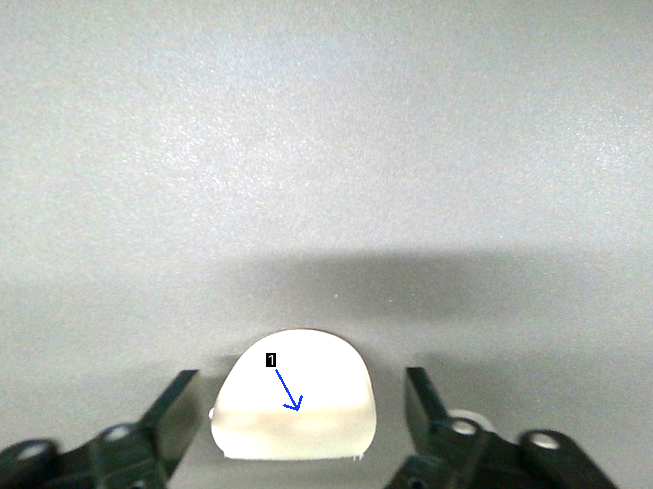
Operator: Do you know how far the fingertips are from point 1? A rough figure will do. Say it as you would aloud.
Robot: two centimetres
